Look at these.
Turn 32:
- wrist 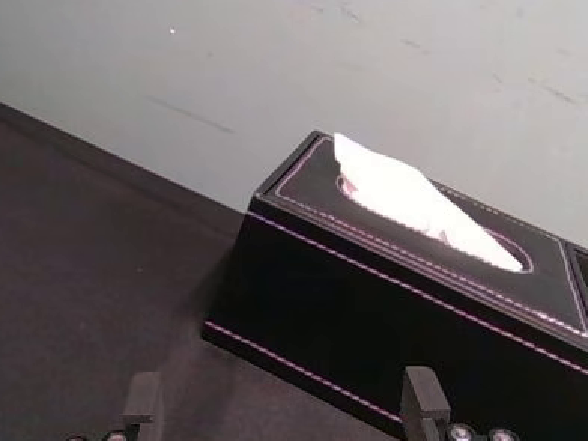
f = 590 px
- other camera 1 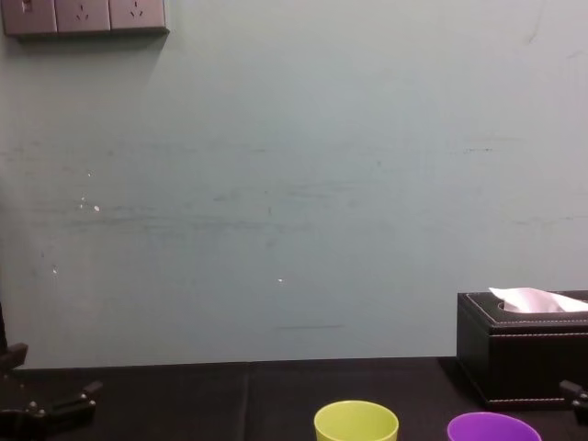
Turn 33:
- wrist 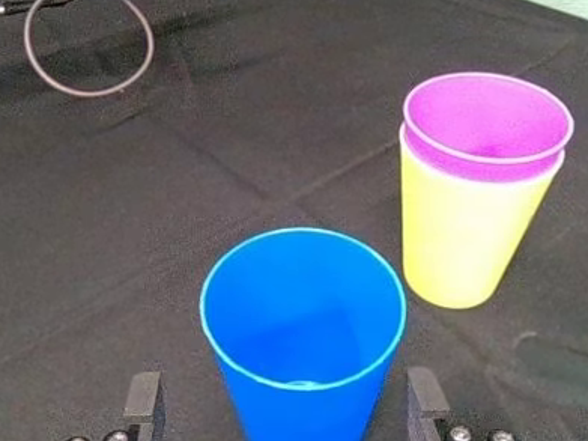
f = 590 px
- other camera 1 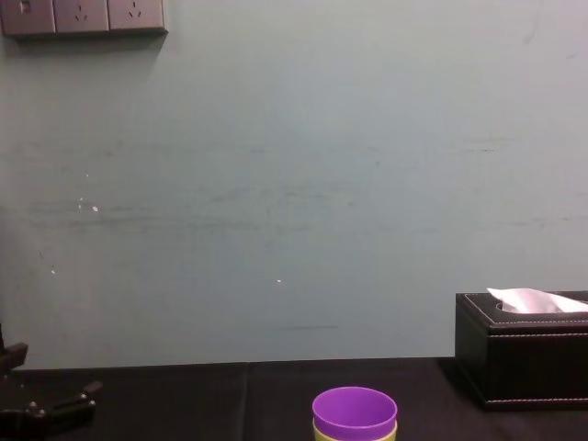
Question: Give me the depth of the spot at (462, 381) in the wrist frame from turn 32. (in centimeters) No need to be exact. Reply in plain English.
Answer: Roughly 29 cm from the viewpoint.

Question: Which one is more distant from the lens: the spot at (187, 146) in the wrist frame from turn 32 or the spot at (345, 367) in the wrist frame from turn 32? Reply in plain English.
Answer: I'd go with the spot at (187, 146) in the wrist frame from turn 32.

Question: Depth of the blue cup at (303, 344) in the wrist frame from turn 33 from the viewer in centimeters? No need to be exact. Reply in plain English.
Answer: It's roughly 24 cm from the lens.

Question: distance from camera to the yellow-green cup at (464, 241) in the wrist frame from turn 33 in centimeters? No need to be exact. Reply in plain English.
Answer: I'd estimate 25 cm.

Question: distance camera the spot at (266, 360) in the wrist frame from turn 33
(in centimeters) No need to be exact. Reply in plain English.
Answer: Estimated at 24 cm.

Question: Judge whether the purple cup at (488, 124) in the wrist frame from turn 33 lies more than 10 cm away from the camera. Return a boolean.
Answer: true

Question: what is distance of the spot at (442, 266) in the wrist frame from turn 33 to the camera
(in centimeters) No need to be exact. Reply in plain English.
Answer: The spot at (442, 266) in the wrist frame from turn 33 sits about 27 cm away.

